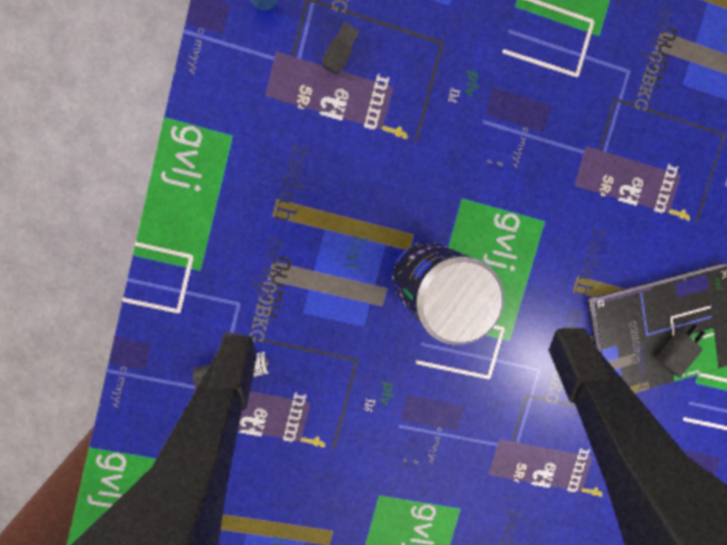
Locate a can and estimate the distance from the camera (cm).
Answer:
(449, 291), 36.7 cm

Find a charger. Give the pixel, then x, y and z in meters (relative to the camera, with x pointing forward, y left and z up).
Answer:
(681, 352), at (0.503, -0.344, -0.085)

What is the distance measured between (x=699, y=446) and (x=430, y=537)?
34.1 cm

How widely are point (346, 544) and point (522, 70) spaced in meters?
0.542

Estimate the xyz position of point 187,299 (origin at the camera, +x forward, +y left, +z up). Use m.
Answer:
(0.448, 0.175, -0.026)

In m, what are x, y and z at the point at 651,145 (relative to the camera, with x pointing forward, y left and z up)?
(0.484, -0.313, 0.139)

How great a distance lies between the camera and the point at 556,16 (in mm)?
444

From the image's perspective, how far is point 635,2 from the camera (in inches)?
17.79

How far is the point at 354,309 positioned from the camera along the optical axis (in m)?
0.473

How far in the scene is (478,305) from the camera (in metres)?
0.373

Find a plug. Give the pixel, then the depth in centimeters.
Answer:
(340, 49), 40.4 centimeters

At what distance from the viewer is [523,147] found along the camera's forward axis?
46.5 centimetres

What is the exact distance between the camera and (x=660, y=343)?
1.691 feet

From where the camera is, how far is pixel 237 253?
17.55 inches

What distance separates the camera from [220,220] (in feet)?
1.435

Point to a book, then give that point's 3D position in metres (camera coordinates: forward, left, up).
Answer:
(663,313), at (0.509, -0.332, -0.044)
